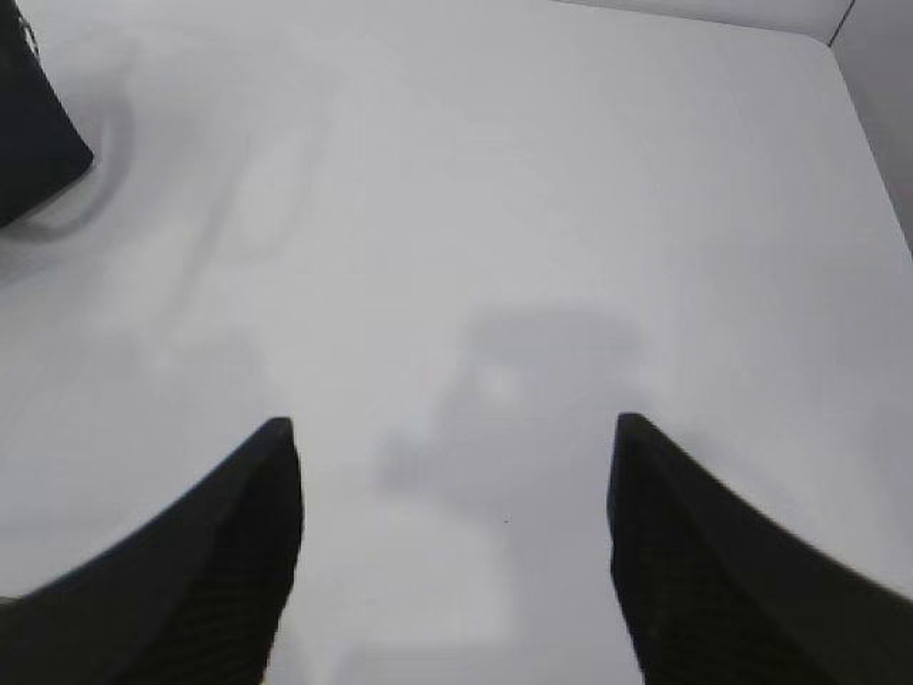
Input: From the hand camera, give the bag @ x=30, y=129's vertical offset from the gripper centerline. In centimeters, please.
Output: up 0.1 centimeters
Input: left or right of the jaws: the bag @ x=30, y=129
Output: left
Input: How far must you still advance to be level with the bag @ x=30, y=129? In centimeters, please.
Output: 33.5 centimeters
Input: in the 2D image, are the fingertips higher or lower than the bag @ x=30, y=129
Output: lower
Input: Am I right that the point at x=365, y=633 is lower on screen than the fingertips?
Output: yes
